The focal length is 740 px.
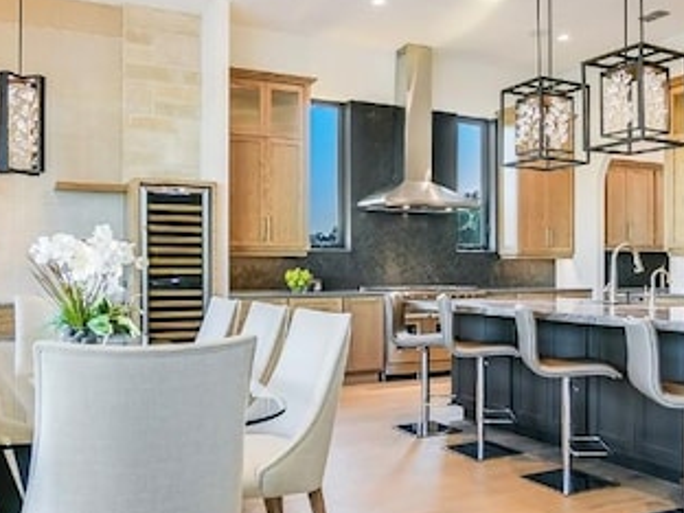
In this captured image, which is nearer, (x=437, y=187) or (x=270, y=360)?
(x=270, y=360)

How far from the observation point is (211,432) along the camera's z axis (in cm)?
165

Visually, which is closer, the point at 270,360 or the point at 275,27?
the point at 270,360

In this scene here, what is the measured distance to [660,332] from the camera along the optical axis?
363 cm

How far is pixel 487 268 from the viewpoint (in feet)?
27.0

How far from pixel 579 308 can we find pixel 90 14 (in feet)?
15.3

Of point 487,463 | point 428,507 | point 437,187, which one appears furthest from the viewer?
point 437,187

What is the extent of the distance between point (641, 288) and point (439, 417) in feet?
13.1

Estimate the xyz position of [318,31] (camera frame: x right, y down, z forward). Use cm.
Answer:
(-21, -213, 703)

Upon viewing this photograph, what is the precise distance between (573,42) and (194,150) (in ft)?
12.7

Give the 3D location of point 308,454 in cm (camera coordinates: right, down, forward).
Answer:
(-11, 66, 246)

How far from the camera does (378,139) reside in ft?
24.7

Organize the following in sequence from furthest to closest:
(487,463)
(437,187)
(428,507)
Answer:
1. (437,187)
2. (487,463)
3. (428,507)

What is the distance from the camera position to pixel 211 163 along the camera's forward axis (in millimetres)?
6238

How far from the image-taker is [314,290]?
7086 mm

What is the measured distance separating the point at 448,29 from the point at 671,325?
14.8 ft

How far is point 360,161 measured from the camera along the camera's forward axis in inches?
294

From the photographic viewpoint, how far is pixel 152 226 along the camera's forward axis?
586cm

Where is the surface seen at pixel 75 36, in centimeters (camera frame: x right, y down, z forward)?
(-220, -182, 618)

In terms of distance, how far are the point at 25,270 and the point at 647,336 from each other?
15.7 feet

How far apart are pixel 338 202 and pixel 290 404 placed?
15.4ft

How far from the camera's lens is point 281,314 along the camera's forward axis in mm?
3259

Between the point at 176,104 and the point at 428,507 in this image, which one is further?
the point at 176,104
